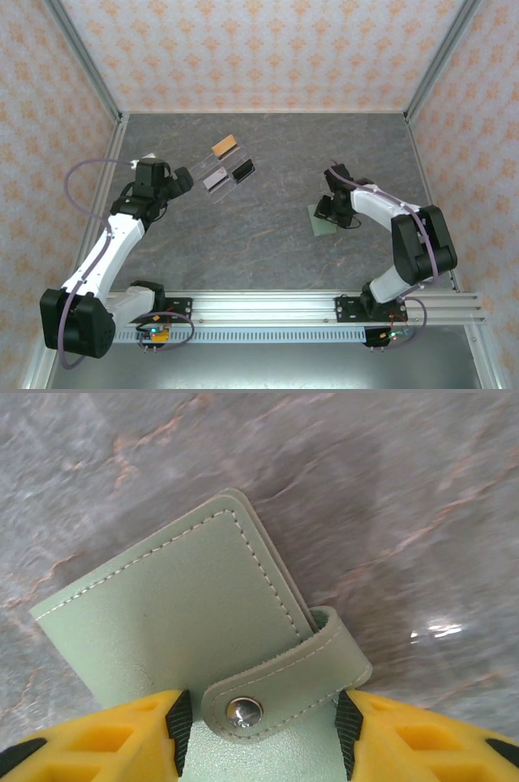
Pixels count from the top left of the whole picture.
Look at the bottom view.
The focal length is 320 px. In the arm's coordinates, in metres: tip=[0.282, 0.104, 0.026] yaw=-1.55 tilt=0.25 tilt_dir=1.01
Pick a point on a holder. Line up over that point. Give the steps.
Holder: pixel (178, 611)
Spot straight below the gripper: (264, 703)
Gap right in the image: about -0.023 m
Gap up in the image: about 0.027 m
Image right, in the arm's axes = (cos(yaw), sin(yaw)) = (cos(-1.55), sin(-1.55)) = (0.021, -1.000)
Image up, in the arm's axes = (-sin(yaw), cos(yaw)) = (1.000, 0.021)
Move = gap right * image right + gap up * image up = -0.023 * (0.021, -1.000) + 0.027 * (1.000, 0.021) = (0.027, 0.024) m
Target = tip + move = (0.282, 0.104) + (0.027, 0.024) = (0.309, 0.128) m
Distance to move = sqrt(0.027^2 + 0.024^2) = 0.036 m
Lined up to begin with (within 0.02 m)? 0.036 >= 0.02, so no
